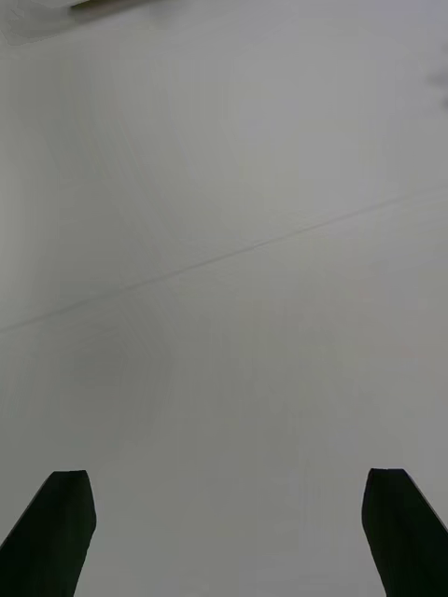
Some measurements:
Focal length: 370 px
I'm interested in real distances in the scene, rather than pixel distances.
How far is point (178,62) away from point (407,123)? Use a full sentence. Measured in 3D, the distance from point (178,62) to point (407,123) is 0.283 m.
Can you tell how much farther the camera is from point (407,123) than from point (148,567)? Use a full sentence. Measured from the camera, point (407,123) sits behind point (148,567) by 0.125 m.
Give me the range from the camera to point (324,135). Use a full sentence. The range from the camera to point (324,135) is 0.384 m.
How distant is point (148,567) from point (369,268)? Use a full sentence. The vector from point (369,268) to point (148,567) has a length of 0.288 m.
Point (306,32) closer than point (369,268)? No
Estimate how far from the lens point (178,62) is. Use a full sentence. The range from the camera to point (178,62) is 0.457 m.
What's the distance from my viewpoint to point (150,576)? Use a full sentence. The estimated depth of point (150,576) from the camera is 0.251 m.
